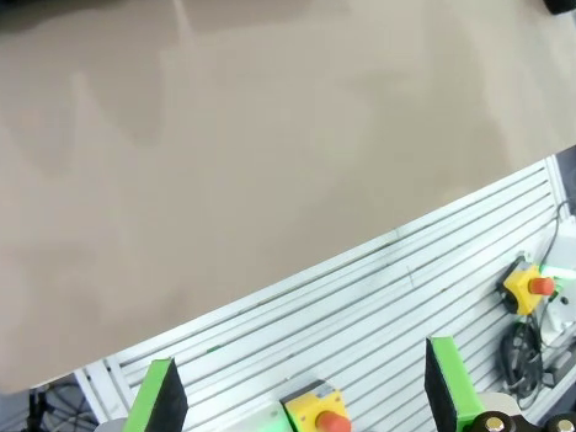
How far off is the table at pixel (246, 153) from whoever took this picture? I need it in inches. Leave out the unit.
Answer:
18.6
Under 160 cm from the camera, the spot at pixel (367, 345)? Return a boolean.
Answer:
true
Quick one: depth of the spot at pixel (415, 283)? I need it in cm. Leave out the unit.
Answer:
73.1
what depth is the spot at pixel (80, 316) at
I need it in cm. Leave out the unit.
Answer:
39.1
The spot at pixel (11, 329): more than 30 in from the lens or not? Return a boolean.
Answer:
false
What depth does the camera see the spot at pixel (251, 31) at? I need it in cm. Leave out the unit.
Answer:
48.4
